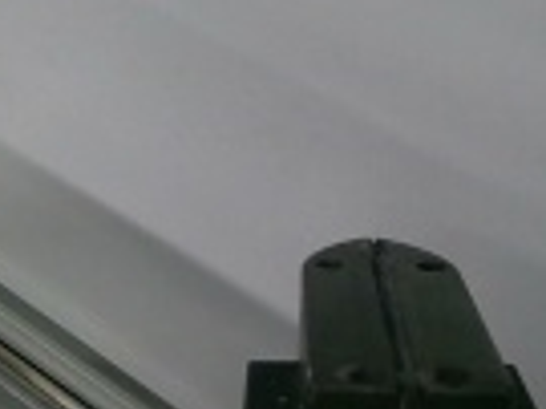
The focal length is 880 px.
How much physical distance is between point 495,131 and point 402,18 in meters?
0.029

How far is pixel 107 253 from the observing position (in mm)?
156

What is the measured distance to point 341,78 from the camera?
6.43 inches

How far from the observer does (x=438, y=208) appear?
0.151 meters

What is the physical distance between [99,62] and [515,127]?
0.079 m

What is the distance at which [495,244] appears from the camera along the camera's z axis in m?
0.147

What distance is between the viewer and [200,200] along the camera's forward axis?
157 millimetres

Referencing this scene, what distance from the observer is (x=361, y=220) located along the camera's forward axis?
0.152 meters

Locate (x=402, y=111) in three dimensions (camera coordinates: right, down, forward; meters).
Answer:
(0.023, -0.017, 0.159)

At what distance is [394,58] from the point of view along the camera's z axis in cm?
16.3

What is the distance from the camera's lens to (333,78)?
0.163 meters

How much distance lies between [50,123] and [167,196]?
28 mm

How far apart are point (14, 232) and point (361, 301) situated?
86 millimetres

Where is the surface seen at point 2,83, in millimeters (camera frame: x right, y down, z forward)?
(-52, -23, 172)

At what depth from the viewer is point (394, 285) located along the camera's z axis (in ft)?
0.325

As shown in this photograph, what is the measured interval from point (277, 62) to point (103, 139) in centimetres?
3.5

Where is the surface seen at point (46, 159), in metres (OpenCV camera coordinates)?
(-0.042, -0.008, 0.164)
